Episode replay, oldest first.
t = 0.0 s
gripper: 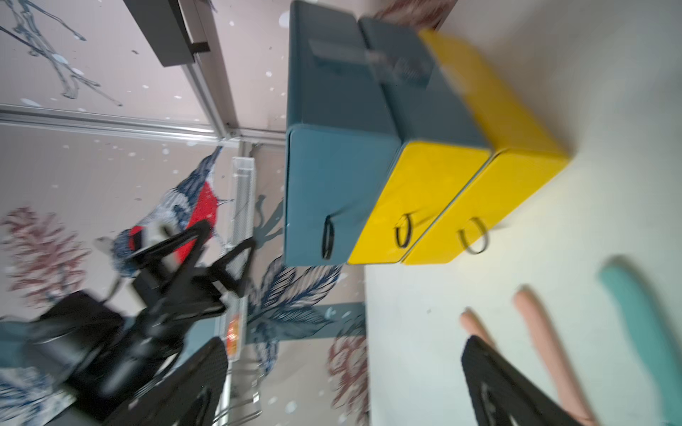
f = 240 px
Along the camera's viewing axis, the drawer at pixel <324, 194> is 19 cm out.
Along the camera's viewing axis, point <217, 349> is 9 cm out.
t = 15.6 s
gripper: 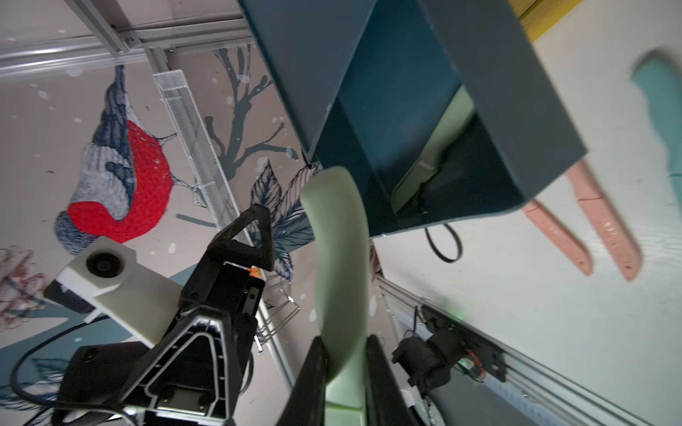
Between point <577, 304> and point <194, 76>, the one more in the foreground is point <577, 304>.
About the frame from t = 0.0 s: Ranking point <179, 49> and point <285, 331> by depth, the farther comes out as point <285, 331>.
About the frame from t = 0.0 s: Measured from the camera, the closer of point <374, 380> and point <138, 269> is point <138, 269>.
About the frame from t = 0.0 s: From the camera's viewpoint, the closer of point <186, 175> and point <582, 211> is point <582, 211>.
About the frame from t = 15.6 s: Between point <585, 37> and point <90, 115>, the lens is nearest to point <585, 37>.
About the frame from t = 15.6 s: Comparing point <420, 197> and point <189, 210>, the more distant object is point <189, 210>.
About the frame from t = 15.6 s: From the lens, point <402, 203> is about 25 cm away.
